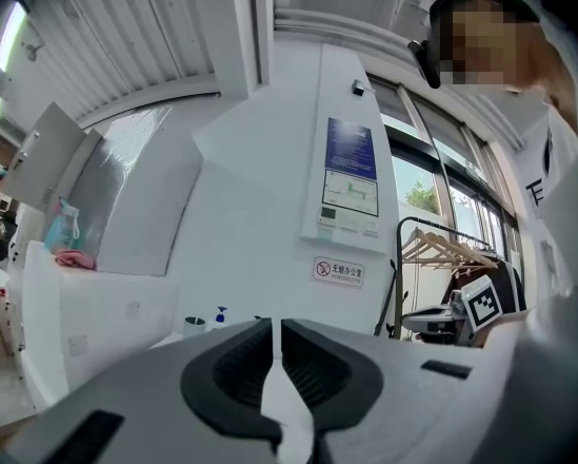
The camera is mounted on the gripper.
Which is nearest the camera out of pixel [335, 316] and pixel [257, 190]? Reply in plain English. Closer: pixel [335, 316]
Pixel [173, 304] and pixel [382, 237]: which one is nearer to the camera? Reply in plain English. That's pixel [173, 304].
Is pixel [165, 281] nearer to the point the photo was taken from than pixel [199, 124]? yes
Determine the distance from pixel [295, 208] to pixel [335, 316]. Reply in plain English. Looks like 54.8 centimeters.
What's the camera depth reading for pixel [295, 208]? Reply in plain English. I'd estimate 78.4 centimeters.
